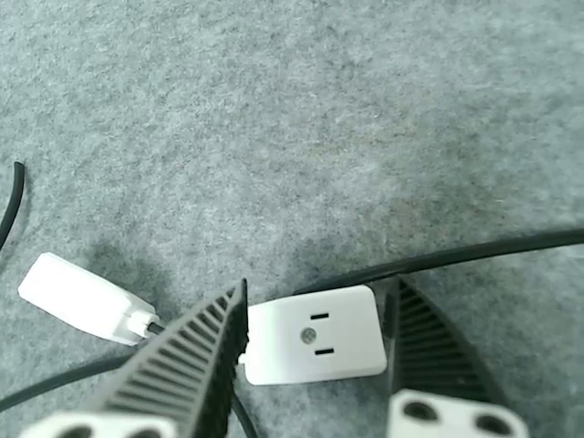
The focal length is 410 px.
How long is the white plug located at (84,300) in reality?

About 6 cm.

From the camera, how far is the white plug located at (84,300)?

About 16 cm.

